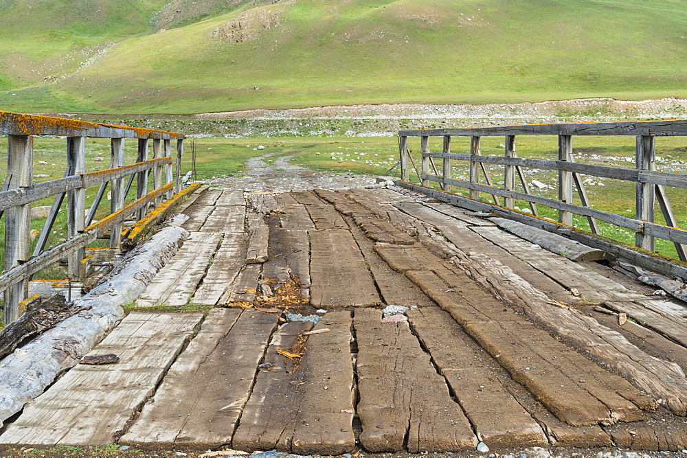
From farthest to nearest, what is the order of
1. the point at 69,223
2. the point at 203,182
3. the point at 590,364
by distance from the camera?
1. the point at 203,182
2. the point at 69,223
3. the point at 590,364

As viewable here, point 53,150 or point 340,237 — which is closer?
point 340,237

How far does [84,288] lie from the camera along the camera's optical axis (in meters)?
5.88

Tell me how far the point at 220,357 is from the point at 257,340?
1.15ft

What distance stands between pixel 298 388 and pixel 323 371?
0.25 metres

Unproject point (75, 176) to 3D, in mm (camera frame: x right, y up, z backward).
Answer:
(-2390, 471, -5539)

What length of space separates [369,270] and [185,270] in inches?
69.9

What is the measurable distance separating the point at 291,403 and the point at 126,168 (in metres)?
5.08

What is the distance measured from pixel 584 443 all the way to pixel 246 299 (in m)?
2.88

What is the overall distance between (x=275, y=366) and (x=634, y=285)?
3.43 m

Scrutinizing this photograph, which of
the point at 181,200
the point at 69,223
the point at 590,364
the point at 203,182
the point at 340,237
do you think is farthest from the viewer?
the point at 203,182

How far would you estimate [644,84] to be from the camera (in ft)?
242

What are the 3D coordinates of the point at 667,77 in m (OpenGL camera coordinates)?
(39.36, 18.37, -75.56)

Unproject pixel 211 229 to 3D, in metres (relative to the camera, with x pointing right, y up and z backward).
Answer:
(-1.78, 0.00, -8.41)

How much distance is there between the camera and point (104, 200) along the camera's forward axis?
49.1ft

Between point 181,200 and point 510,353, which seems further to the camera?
point 181,200

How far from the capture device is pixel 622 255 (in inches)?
245

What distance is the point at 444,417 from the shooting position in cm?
308

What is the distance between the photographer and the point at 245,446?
284 cm

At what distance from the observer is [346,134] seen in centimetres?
4375

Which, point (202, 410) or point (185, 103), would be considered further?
point (185, 103)

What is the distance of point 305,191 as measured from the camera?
42.7 ft

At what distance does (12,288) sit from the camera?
4508 millimetres
